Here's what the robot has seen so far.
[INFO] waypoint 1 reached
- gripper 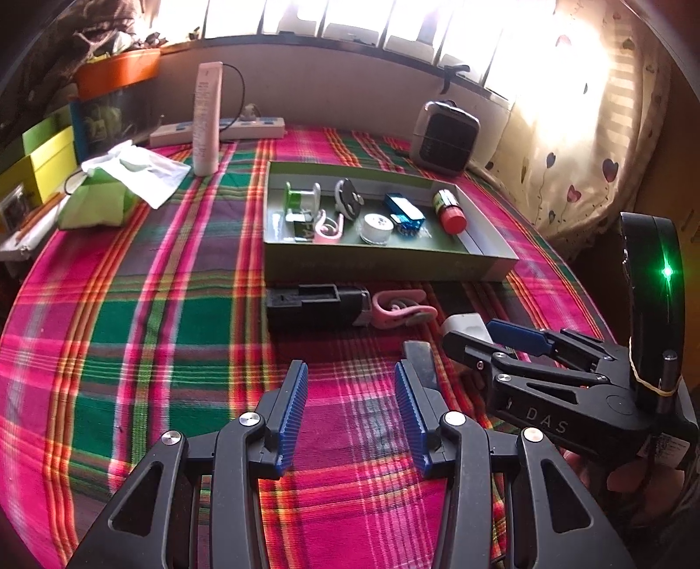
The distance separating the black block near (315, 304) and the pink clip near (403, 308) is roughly 2.3 inches.
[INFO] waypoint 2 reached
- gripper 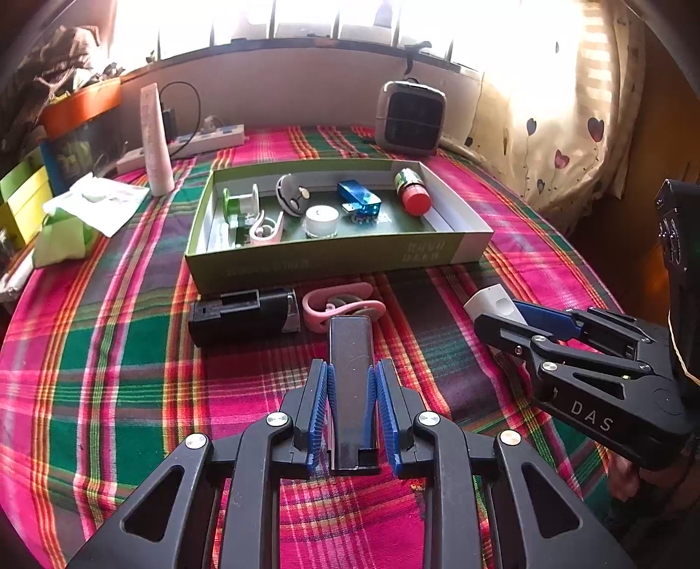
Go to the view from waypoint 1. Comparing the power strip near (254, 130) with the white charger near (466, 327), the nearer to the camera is the white charger.
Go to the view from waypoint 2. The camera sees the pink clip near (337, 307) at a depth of 6.4 inches.
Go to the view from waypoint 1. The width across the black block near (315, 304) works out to 1.1 inches.
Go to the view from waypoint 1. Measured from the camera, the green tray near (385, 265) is 7.9 inches away.
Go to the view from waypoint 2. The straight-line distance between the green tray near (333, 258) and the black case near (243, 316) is 2.8 inches.
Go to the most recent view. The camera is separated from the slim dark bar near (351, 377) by 4.6 inches.
